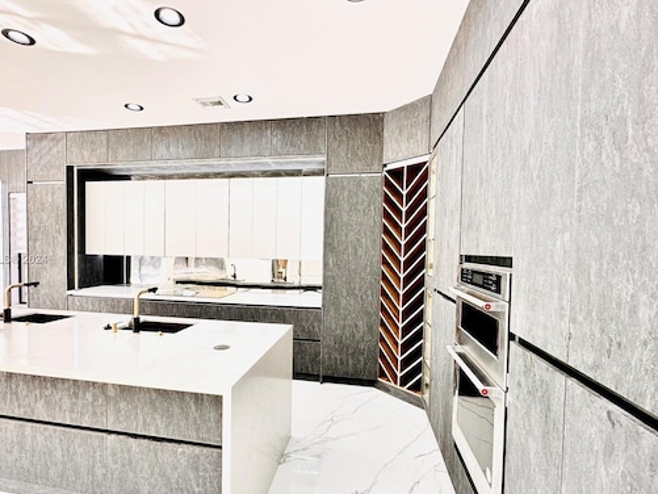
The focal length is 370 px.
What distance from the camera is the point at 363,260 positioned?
11.7 feet

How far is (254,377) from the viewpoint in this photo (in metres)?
1.68

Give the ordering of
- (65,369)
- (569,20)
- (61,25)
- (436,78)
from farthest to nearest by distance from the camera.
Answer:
(436,78) → (61,25) → (65,369) → (569,20)

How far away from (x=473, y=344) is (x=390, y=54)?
1875 mm

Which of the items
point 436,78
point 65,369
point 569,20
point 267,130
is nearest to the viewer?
point 569,20

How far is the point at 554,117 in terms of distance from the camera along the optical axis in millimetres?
1069

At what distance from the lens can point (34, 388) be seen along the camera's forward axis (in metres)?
1.73

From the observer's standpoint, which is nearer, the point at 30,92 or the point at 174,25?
the point at 174,25

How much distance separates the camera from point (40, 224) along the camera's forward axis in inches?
164

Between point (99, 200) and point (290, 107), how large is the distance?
269 cm

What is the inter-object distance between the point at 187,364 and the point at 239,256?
7.90 feet

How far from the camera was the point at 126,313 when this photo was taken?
3.98 meters

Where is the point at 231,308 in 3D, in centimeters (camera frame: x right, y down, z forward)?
(-105, 65, 379)

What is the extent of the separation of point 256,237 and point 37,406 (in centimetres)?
250

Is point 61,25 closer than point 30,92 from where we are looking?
Yes

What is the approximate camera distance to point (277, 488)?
2.04 metres

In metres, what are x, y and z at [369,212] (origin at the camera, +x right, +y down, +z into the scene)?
(0.37, -0.33, 3.57)

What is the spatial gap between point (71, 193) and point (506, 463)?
4939 mm

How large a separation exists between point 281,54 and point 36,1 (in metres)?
1.36

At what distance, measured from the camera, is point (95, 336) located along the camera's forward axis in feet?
6.58

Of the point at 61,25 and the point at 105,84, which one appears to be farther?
the point at 105,84

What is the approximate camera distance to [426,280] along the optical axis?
3.15 meters

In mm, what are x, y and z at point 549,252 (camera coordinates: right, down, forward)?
(605, 19, 1072)
